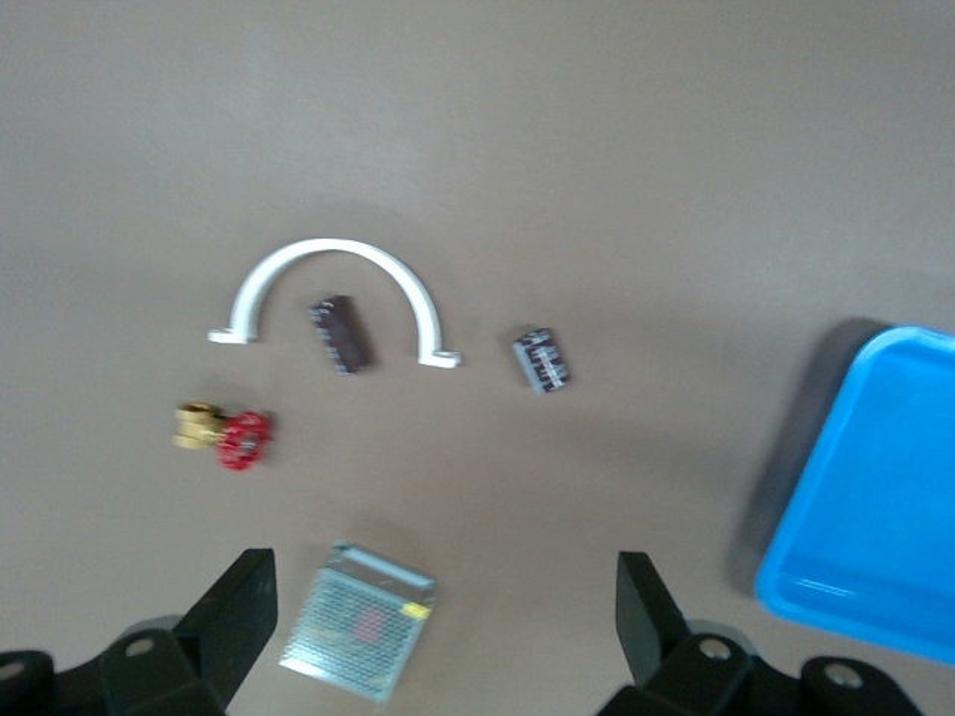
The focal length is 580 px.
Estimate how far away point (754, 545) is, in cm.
51.0
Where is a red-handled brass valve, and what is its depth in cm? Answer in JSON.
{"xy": [226, 433], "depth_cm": 46.4}
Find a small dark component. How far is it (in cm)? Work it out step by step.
Pixel: (340, 333)
Opposite edges: (326, 299), (357, 372)
Apparent size = sqrt((357 - 326)^2 + (372 - 299)^2) = 79 px
True size: about 6.3 cm
Depth = focal length * true size / apparent size = 580 * 6.3 / 79 = 46.3 cm
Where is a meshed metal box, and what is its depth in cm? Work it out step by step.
Pixel: (360, 621)
Opposite edges: (334, 685), (386, 561)
Apparent size = sqrt((386 - 334)^2 + (685 - 561)^2) = 134 px
True size: about 12.5 cm
Depth = focal length * true size / apparent size = 580 * 12.5 / 134 = 54.1 cm
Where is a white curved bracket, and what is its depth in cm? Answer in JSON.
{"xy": [332, 246], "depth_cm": 44.9}
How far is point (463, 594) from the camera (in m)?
0.534
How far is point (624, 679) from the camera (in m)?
0.548
